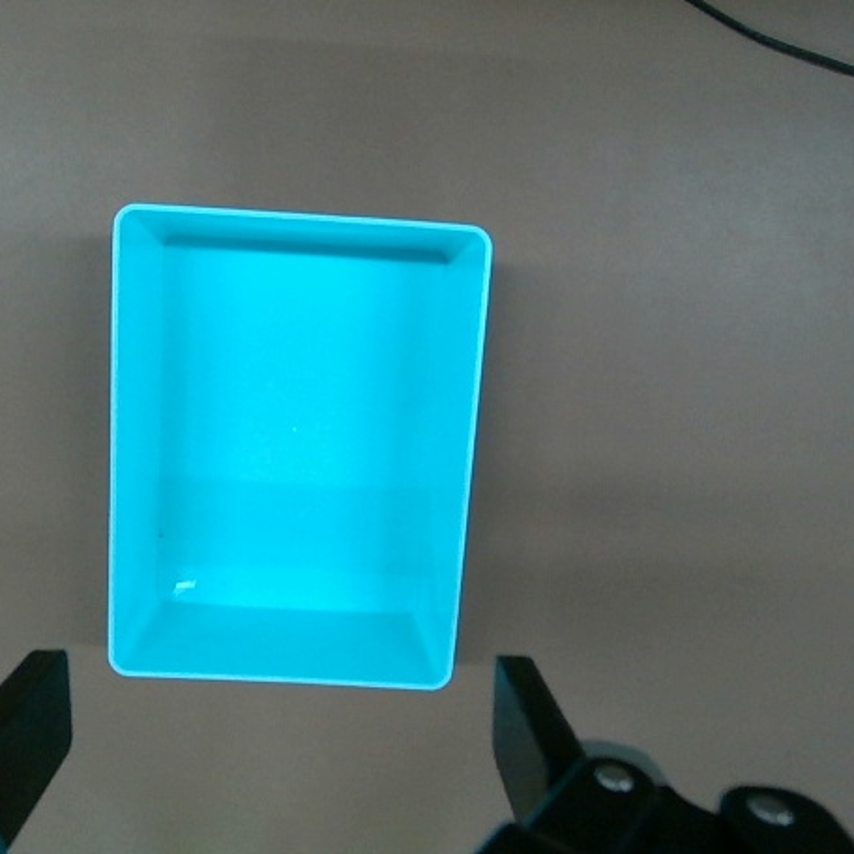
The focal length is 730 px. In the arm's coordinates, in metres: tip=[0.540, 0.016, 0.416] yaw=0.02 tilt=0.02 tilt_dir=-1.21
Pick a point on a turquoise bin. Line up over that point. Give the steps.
Turquoise bin: pixel (296, 353)
Spot straight below the gripper: (314, 418)
Offset right in the image ≈ -0.013 m
Offset up in the image ≈ 0.050 m
Image right, in the arm's axes = (cos(yaw), sin(yaw)) = (cos(0.02), sin(0.02)) = (1.000, 0.020)
Image up, in the arm's axes = (-sin(yaw), cos(yaw)) = (-0.020, 1.000)
Move = offset right * image right + offset up * image up = -0.013 * (1.000, 0.020) + 0.050 * (-0.020, 1.000) = (-0.014, 0.050) m
Goal = tip + move = (0.540, 0.016) + (-0.014, 0.050) = (0.526, 0.066) m
Distance to move = sqrt((-0.014)^2 + 0.050^2) = 0.052 m
Lined up before the move (within 0.02 m)? 0.052 >= 0.02, so no
